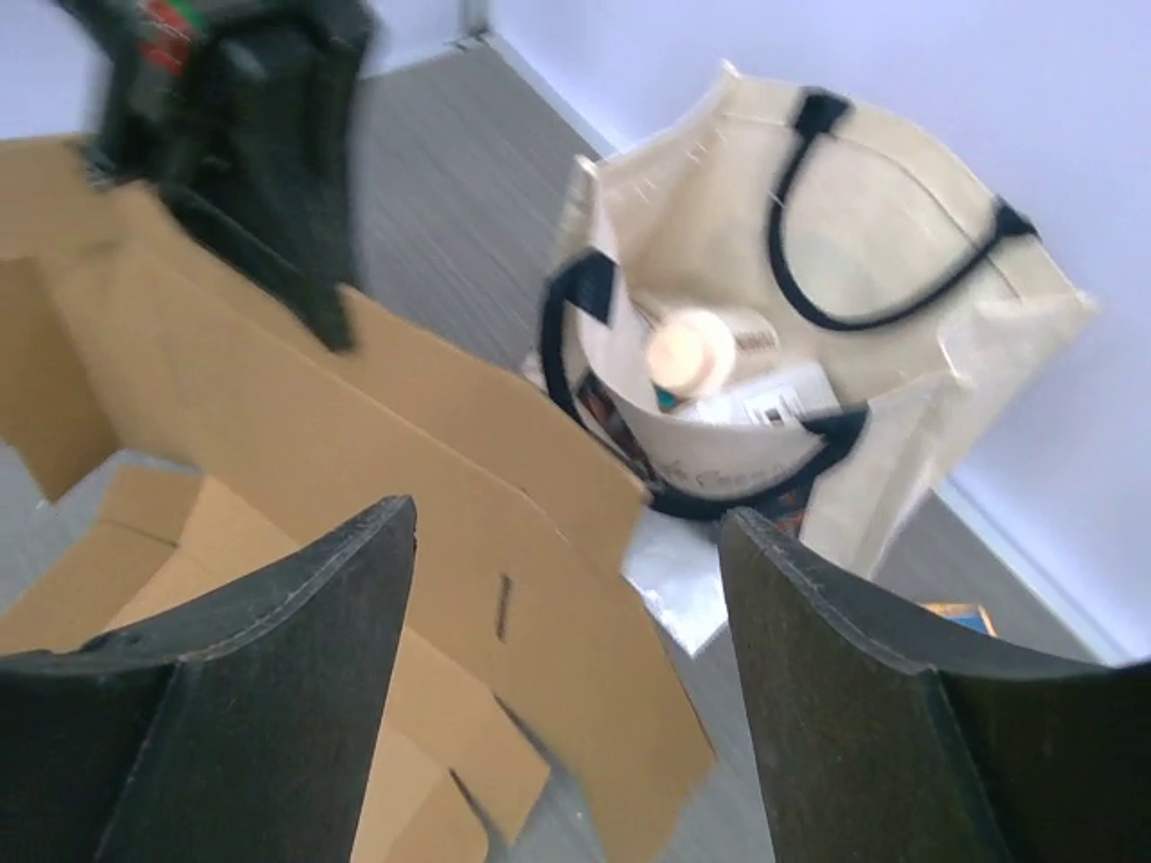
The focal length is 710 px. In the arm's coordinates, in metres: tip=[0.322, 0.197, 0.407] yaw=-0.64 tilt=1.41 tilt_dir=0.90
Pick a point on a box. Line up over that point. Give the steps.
Box: at (137, 346)
Where the gripper would land: (487, 727)
Gap right in the picture ≈ -0.213 m
Gap up in the picture ≈ 0.178 m
Picture right, in the arm's axes = (cos(yaw), sin(yaw)) = (cos(-0.64), sin(-0.64)) = (0.802, -0.597)
Picture up, in the arm's axes = (-sin(yaw), cos(yaw)) = (0.597, 0.802)
Move = gap right · picture right + gap up · picture up = -0.213 · (0.802, -0.597) + 0.178 · (0.597, 0.802) = (-0.065, 0.270) m
Goal = tip + move = (0.322, 0.197) + (-0.065, 0.270) = (0.257, 0.467) m
Length of the move = √((-0.065)² + 0.270²) = 0.278 m
Lined up already (within 0.02 m)? 0.278 ≥ 0.02, so no
